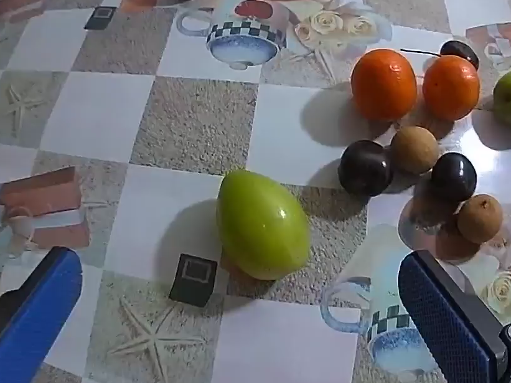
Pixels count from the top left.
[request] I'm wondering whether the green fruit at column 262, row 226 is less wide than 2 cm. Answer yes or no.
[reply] no
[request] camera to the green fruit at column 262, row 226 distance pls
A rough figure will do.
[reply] About 16 cm from the camera.
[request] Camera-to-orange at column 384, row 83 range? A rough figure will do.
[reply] Maybe 18 cm.
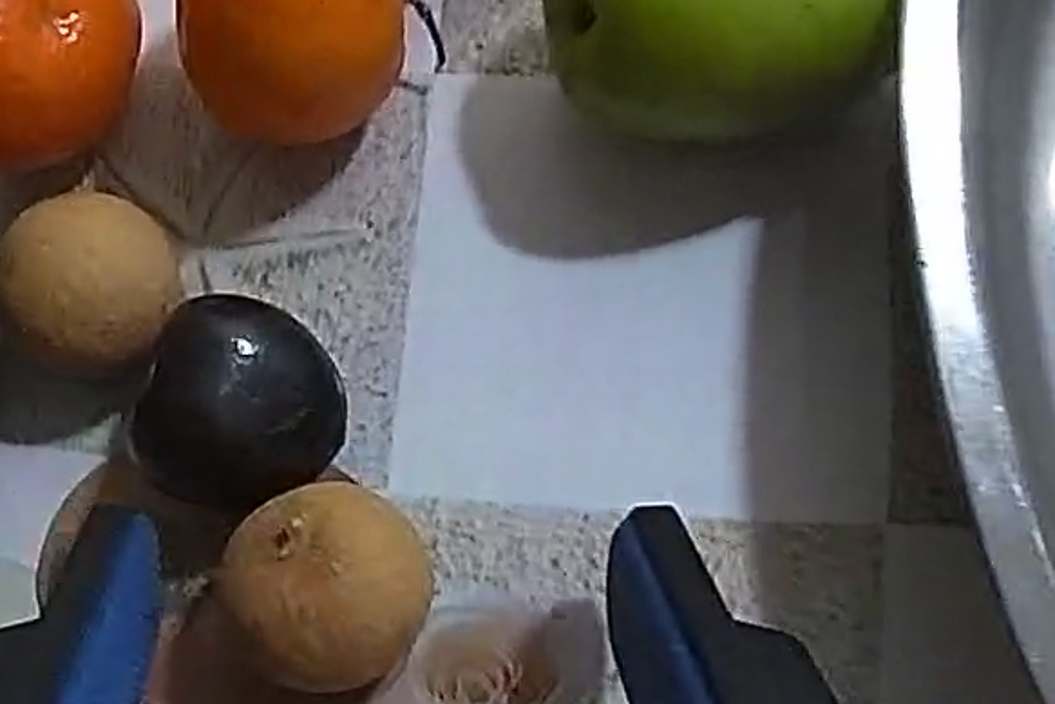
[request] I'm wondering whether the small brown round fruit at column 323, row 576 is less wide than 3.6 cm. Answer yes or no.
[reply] yes
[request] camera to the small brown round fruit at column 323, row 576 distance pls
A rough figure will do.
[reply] About 12 cm from the camera.
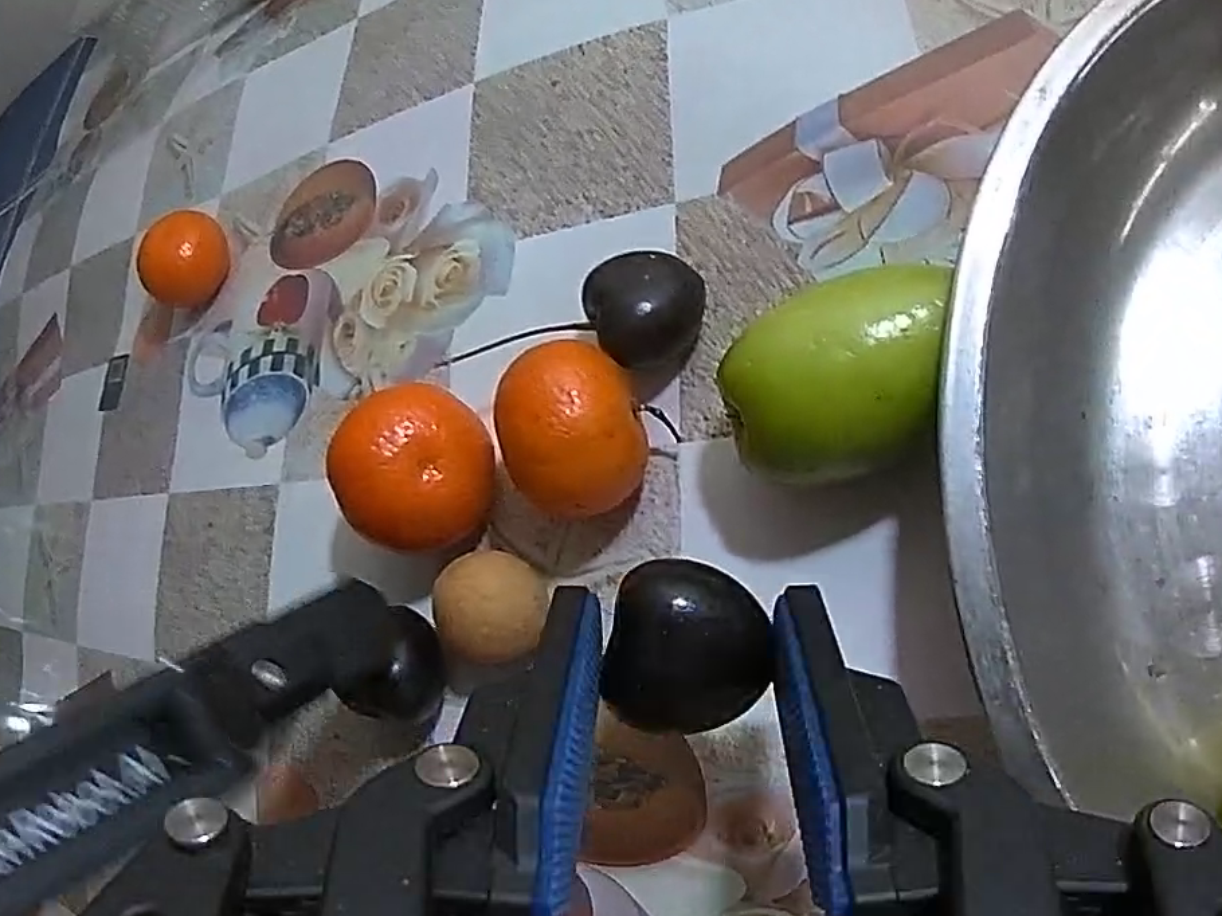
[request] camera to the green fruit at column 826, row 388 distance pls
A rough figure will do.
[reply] About 14 cm from the camera.
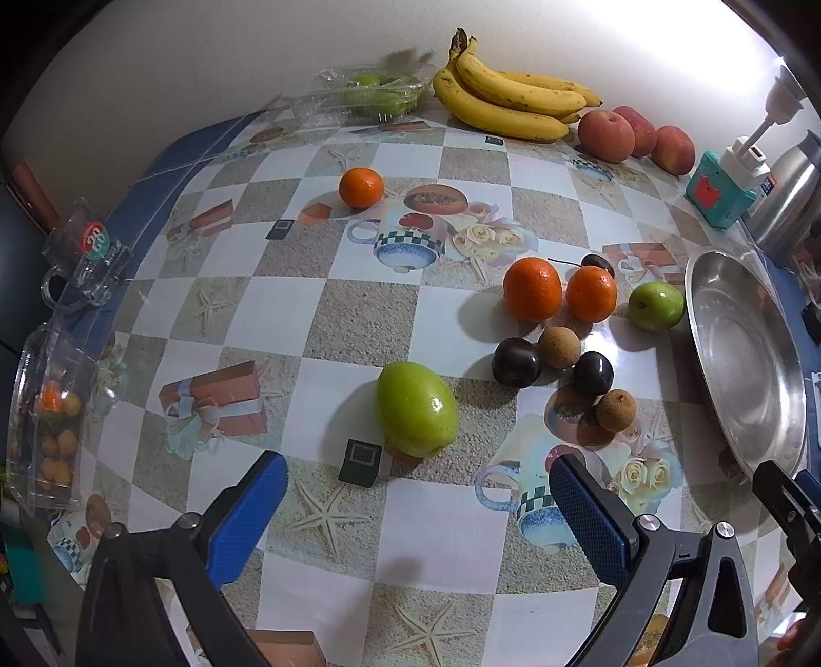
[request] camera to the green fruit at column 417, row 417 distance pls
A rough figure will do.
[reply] About 14 cm from the camera.
